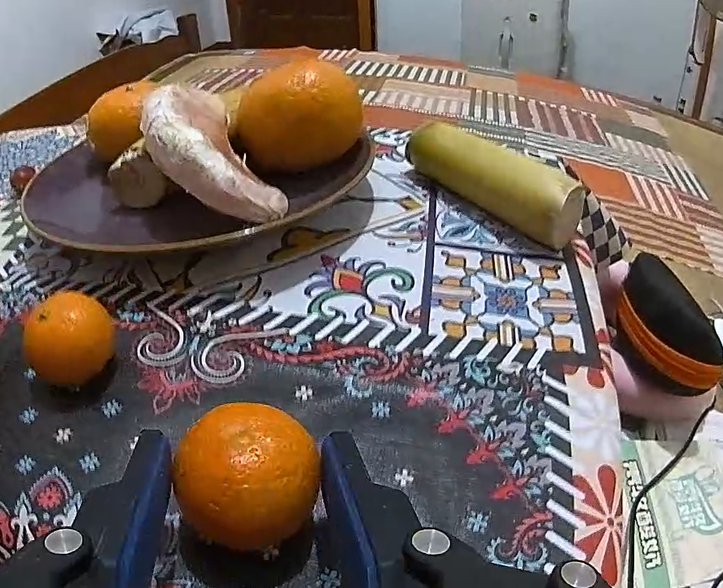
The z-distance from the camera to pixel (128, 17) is 168.6 cm.
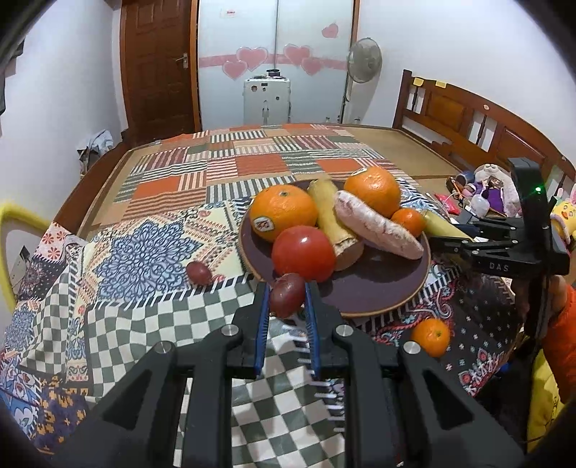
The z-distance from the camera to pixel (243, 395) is 11.9 cm.
